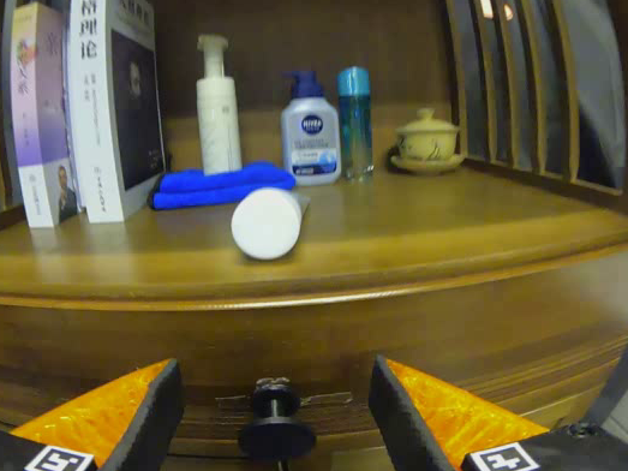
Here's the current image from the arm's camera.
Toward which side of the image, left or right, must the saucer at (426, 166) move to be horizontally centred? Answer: left
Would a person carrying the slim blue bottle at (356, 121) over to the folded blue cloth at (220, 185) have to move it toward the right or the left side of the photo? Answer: left
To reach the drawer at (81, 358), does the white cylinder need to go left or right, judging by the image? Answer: left
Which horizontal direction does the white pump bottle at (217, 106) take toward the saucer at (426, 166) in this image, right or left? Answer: right
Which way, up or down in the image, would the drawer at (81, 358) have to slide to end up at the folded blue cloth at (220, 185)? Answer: up
